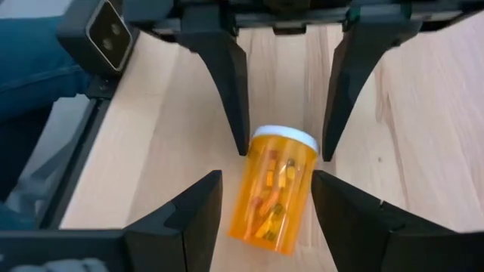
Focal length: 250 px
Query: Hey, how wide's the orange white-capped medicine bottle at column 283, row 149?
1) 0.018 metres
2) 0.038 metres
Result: 2
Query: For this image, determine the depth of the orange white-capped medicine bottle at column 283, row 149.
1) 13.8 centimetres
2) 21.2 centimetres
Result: 1
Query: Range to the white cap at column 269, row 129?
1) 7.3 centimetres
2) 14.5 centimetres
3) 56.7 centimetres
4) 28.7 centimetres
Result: 2
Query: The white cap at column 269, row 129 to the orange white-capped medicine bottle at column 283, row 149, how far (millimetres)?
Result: 15 millimetres
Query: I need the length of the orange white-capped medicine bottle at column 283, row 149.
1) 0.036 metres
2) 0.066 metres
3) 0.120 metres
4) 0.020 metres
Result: 2
